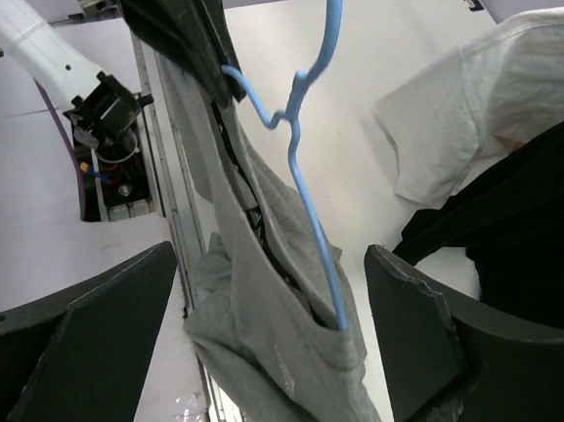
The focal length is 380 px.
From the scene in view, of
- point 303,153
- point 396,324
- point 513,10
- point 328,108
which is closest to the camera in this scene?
point 396,324

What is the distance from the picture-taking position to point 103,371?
0.092m

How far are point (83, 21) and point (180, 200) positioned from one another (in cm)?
43.0

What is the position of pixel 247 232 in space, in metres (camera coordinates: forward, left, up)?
(0.246, 0.022, -0.013)

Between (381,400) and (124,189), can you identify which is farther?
(124,189)

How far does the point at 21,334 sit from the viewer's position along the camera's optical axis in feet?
0.209

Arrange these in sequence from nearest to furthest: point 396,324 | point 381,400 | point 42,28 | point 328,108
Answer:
point 396,324
point 42,28
point 381,400
point 328,108

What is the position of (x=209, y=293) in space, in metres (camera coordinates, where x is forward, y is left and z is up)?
(0.516, 0.097, -0.111)

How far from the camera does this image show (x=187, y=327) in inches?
20.02

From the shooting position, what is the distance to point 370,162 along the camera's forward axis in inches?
25.55

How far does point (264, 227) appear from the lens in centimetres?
24.9

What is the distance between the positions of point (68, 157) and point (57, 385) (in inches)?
24.73

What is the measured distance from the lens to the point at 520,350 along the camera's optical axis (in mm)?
52

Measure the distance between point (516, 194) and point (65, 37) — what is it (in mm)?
779

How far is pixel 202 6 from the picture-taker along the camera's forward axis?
19.5 centimetres

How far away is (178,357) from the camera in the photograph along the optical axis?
504 mm

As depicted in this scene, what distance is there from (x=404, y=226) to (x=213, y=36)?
0.478 metres

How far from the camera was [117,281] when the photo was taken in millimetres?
100

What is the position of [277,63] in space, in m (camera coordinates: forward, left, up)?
(0.723, 0.009, 0.281)

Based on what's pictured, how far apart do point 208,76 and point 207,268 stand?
1.140ft

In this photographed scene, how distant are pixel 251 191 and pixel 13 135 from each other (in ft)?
1.847

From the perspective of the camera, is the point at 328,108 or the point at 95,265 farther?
the point at 328,108

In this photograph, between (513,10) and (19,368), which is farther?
(513,10)
